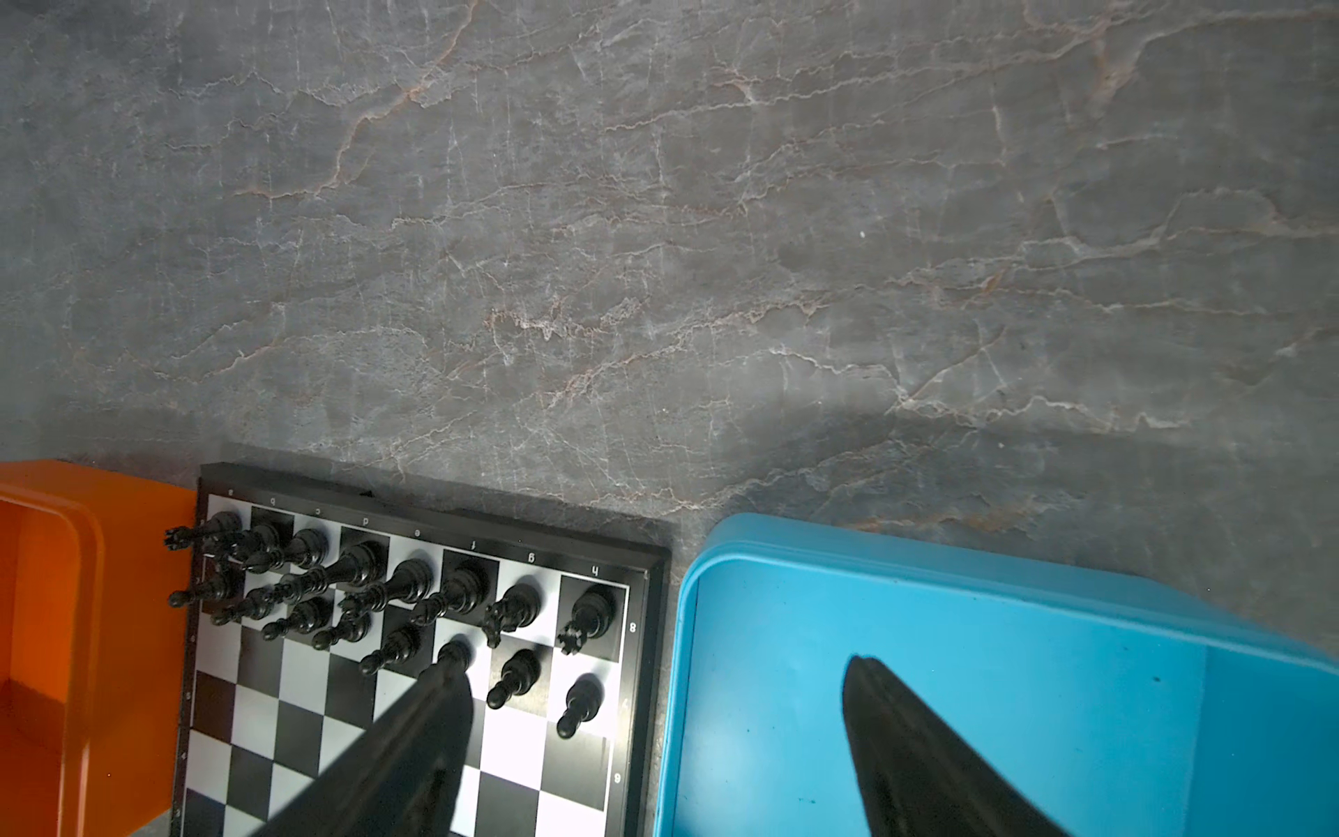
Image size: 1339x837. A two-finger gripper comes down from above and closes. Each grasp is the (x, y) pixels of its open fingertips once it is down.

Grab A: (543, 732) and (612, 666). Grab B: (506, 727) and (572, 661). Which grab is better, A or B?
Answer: A

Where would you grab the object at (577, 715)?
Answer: [[542, 744], [615, 656]]

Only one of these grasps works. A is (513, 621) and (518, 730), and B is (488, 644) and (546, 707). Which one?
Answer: B

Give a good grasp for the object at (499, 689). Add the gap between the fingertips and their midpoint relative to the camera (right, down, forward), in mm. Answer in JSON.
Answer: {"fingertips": [[492, 673], [542, 685]], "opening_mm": 26, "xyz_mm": [-62, 111, 212]}

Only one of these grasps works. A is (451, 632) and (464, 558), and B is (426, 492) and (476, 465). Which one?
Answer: A

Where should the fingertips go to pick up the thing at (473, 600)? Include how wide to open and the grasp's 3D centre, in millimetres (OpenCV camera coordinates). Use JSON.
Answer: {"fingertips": [[444, 526], [474, 661]], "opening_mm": 59, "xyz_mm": [-90, 77, 217]}

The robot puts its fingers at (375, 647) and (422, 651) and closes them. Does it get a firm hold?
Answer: Yes

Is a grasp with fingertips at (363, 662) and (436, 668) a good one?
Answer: Yes

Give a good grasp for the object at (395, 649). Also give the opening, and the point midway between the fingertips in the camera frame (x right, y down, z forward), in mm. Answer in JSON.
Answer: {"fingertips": [[372, 646], [425, 656]], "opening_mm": 31, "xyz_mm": [-124, 107, 228]}

